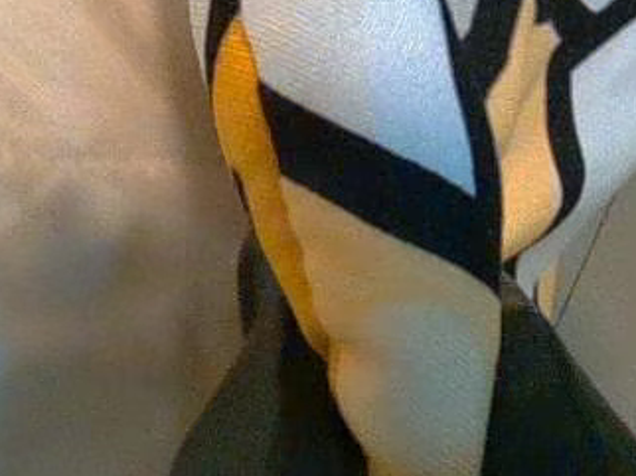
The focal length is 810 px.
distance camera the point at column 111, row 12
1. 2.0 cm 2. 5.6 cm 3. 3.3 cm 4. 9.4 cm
4. 9.4 cm
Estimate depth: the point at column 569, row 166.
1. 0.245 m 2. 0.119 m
2. 0.119 m
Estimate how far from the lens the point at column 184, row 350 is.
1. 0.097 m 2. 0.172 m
1. 0.097 m
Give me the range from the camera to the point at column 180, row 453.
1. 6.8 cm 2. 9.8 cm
1. 6.8 cm
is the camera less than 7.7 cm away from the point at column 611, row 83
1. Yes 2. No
2. No
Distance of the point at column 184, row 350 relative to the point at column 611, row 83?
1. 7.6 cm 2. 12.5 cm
1. 7.6 cm
